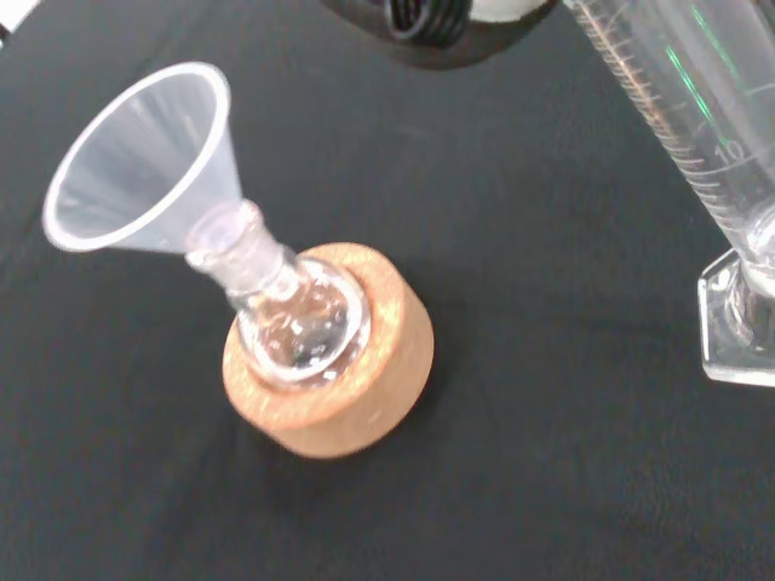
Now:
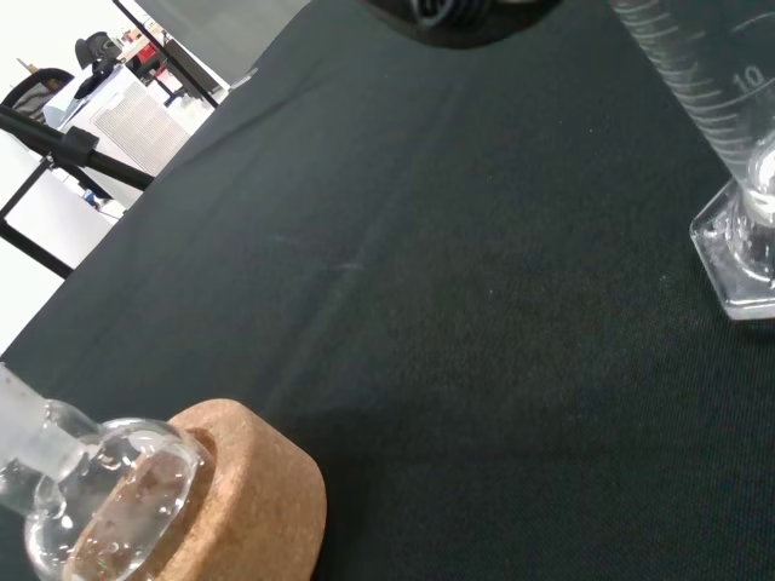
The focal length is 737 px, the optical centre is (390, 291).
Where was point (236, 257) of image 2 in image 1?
[273, 80]
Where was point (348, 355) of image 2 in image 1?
[427, 216]
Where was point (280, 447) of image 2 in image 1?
[407, 289]
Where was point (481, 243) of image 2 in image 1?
[544, 149]
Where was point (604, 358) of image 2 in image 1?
[648, 269]
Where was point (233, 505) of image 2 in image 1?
[399, 331]
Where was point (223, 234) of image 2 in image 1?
[246, 46]
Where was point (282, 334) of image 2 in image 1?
[353, 180]
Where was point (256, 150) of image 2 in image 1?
out of view
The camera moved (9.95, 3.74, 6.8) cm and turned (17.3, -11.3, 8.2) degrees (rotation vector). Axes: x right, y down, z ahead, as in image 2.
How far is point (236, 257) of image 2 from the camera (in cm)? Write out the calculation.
In image 1: (273, 80)
Lens distortion: small
Corrected for the turn = (273, 80) rotated by (-17.3, 11.3, -8.2) degrees = (410, 317)
Disparity in x = 410 − 236 = 174 px
Pixels from centre = 410 − 390 = 20 px
Depth = (focal length × move right − pixels from centre × move ahead) ÷ disparity = (737 × 9.95 − 20 × 6.8) ÷ 174 = (7333.15 − 136) ÷ 174 = 7197.15 ÷ 174 = 41.4 cm
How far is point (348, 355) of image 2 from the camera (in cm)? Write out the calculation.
In image 1: (427, 216)
Lens distortion: small
Corrected for the turn = (427, 216) rotated by (-17.3, 11.3, -8.2) degrees = (583, 426)
Disparity in x = 583 − 348 = 235 px
Pixels from centre = 583 − 390 = 193 px
Depth = (focal length × move right − pixels from centre × move ahead) ÷ disparity = (737 × 9.95 − 193 × 6.8) ÷ 235 = (7333.15 − 1312.4) ÷ 235 = 6020.75 ÷ 235 = 25.6 cm
